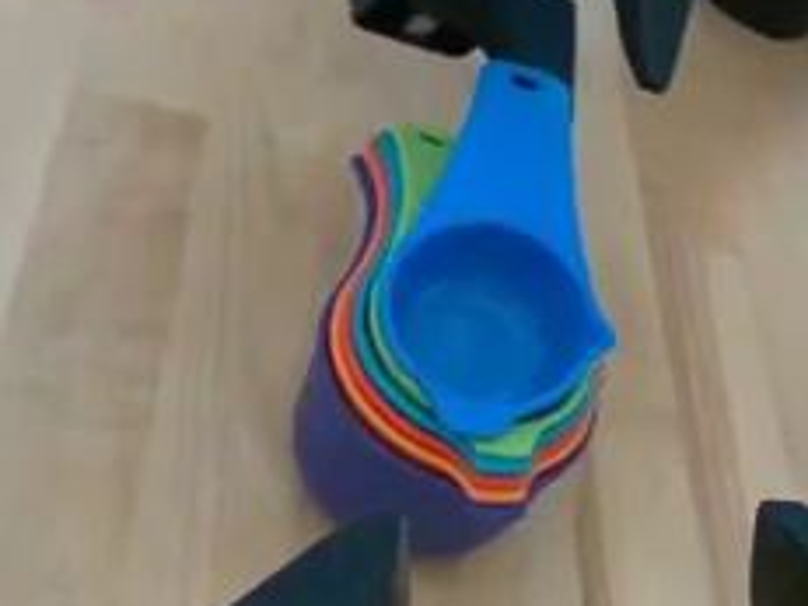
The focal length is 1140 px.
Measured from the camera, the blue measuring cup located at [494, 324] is 33.0 centimeters away.
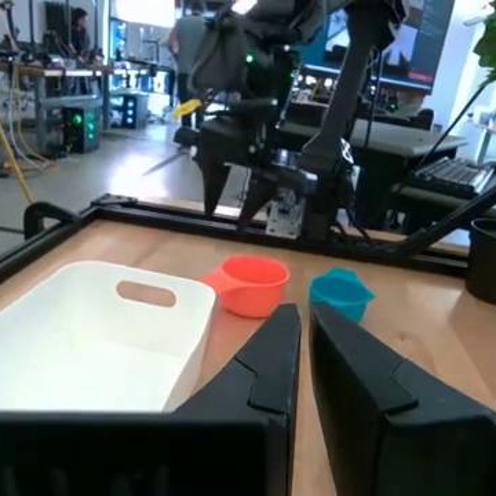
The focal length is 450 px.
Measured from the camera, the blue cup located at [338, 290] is 53.3 centimeters away.
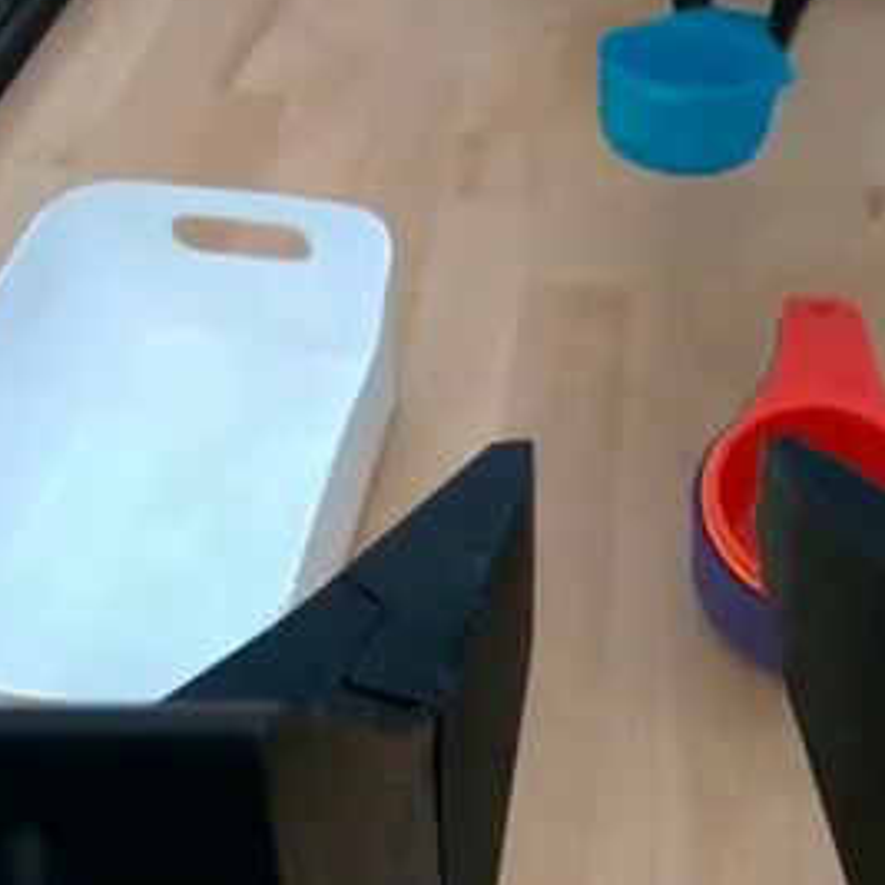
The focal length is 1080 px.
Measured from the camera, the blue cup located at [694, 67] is 43.2 centimeters away.
